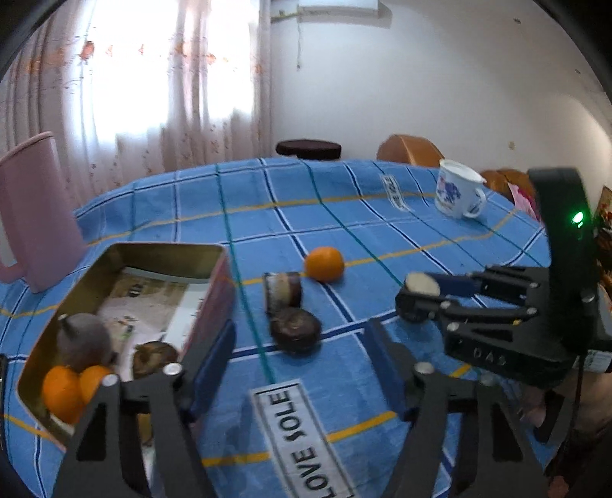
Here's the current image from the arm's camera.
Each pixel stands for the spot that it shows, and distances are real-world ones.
1. What's the straight distance from the point at (x=181, y=167) over to the point at (x=387, y=241)?
about 51.5in
2. Distance of the point at (x=157, y=112) from the lens?
about 35.0in
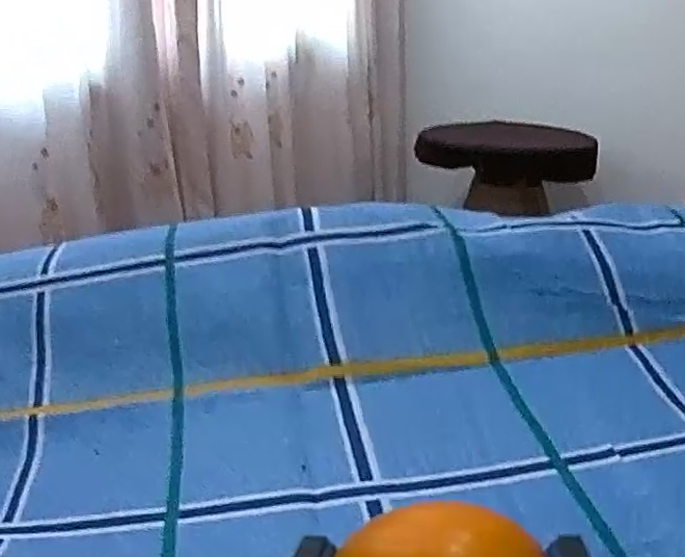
3. What's the straight distance from the point at (x=57, y=301) over to the point at (x=122, y=183)?
about 42.0in
4. Distance of the point at (x=439, y=105) from the lens?
about 97.7in
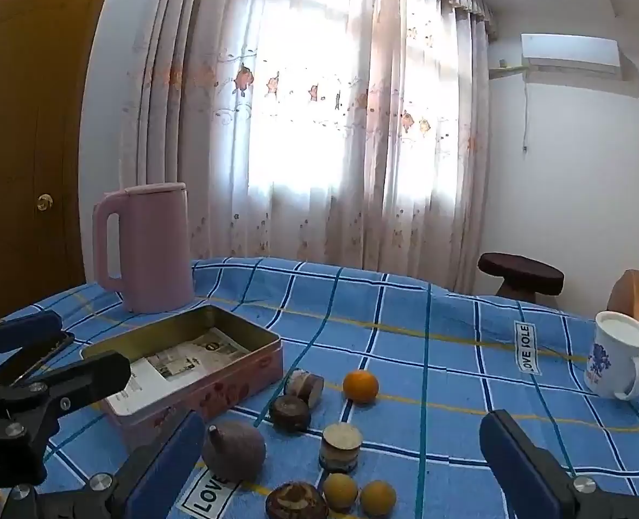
5. What's the straight distance from the point at (x=239, y=417) over to the point at (x=330, y=317)?
about 9.8in
6. Distance of the point at (x=239, y=417) from the lens?
about 11.3in
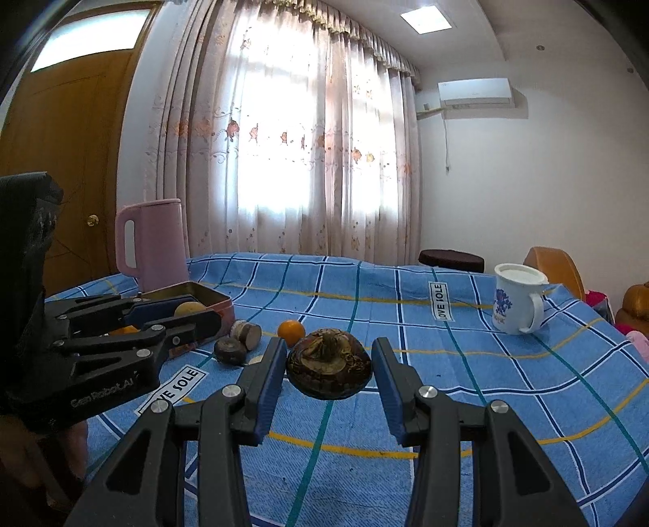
7. What's the straight distance from the point at (x=198, y=336) over to the point at (x=248, y=287)?
about 15.2in
8. Distance of the point at (x=454, y=228) from the lens?
about 90.2in
